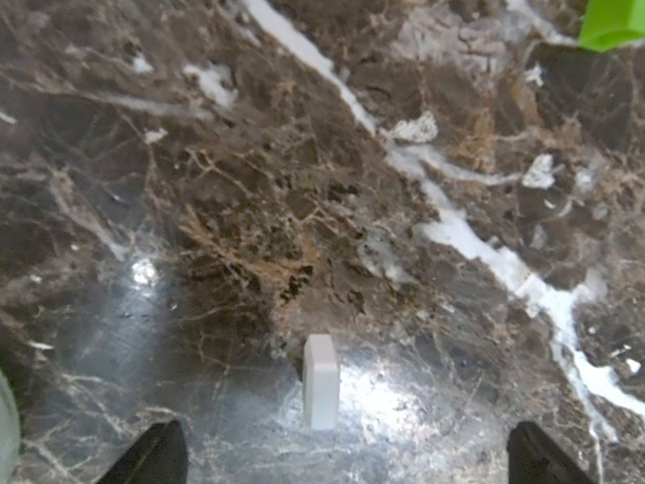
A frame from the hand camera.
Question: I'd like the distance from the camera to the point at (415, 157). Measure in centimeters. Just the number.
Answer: 11.1

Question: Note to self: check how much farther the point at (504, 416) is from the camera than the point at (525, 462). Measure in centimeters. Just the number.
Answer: 4.7

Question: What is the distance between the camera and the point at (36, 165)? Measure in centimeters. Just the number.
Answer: 10.2

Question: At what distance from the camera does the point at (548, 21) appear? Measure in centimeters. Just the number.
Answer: 10.6

